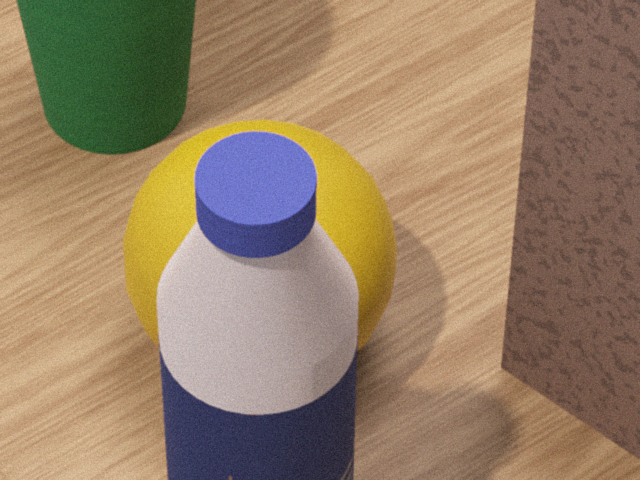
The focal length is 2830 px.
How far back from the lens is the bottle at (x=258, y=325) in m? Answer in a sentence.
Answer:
The camera's distance to the bottle at (x=258, y=325) comes out to 0.707 meters.
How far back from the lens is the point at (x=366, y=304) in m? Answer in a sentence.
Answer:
The camera's distance to the point at (x=366, y=304) comes out to 0.811 meters.
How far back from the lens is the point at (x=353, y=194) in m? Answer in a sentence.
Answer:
The camera's distance to the point at (x=353, y=194) comes out to 0.809 meters.
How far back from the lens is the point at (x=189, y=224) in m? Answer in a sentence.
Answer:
The camera's distance to the point at (x=189, y=224) comes out to 0.799 meters.
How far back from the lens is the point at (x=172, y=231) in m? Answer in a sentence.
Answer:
The camera's distance to the point at (x=172, y=231) comes out to 0.801 meters.
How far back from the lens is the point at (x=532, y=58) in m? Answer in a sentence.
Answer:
The camera's distance to the point at (x=532, y=58) comes out to 0.745 meters.
